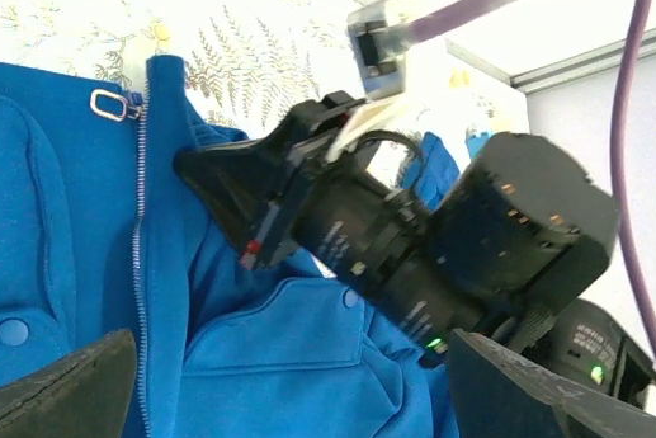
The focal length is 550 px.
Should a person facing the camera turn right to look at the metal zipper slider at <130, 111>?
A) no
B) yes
B
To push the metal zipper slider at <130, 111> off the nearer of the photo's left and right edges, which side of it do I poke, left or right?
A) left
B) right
B
